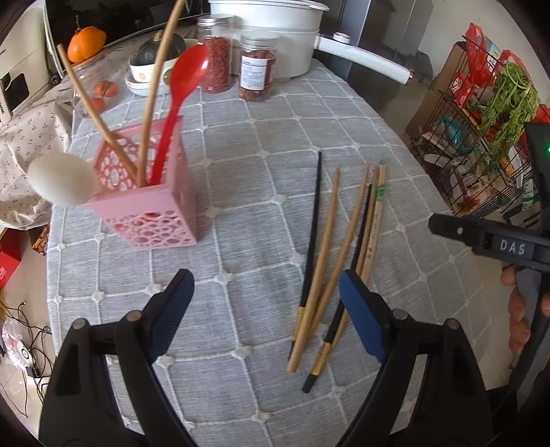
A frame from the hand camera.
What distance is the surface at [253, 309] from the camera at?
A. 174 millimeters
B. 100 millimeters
A.
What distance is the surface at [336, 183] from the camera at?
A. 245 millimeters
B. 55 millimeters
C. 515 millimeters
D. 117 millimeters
A.
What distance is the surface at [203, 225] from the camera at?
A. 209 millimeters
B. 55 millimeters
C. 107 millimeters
A.
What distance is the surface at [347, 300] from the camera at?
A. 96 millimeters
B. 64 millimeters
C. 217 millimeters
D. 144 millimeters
A.
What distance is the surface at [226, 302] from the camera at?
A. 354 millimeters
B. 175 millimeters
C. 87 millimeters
B.
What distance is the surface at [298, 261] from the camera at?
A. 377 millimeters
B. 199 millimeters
B.
